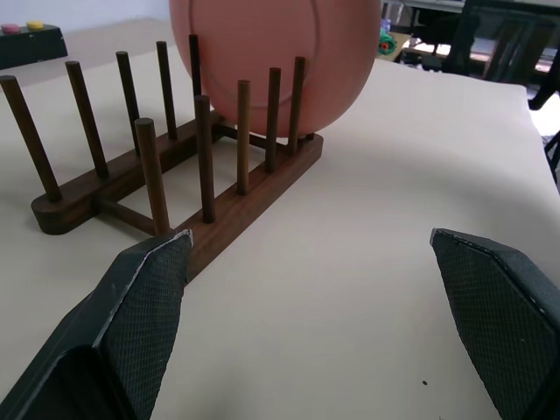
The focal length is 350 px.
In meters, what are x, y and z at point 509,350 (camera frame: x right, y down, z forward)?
(0.046, 0.028, 0.068)

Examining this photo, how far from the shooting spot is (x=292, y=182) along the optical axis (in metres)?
0.31

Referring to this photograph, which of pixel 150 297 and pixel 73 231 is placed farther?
pixel 73 231

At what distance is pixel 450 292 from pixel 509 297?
26 millimetres

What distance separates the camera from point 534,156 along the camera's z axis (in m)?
0.40

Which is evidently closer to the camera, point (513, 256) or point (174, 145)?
point (513, 256)

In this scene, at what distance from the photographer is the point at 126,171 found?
275 millimetres

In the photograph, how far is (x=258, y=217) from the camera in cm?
26.5

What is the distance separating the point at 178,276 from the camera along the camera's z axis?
0.298ft

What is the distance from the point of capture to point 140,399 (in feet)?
0.22

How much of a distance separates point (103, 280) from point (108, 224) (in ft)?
0.65

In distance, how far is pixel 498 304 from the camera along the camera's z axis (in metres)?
0.07

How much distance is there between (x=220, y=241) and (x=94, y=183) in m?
0.11

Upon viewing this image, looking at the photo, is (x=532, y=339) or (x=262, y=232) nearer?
(x=532, y=339)

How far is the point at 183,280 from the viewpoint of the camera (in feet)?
0.31

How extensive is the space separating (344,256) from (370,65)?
0.521 feet

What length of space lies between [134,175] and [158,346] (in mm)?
230

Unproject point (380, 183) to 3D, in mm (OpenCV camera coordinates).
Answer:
(92, -26, 317)

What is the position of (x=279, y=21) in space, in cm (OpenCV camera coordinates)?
(0.0, -14.8, 26.6)

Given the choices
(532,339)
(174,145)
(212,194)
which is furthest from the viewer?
(174,145)

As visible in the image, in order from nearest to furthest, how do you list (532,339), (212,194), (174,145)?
(532,339) → (212,194) → (174,145)

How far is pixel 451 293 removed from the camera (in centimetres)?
9.3

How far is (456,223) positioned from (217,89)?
0.795ft
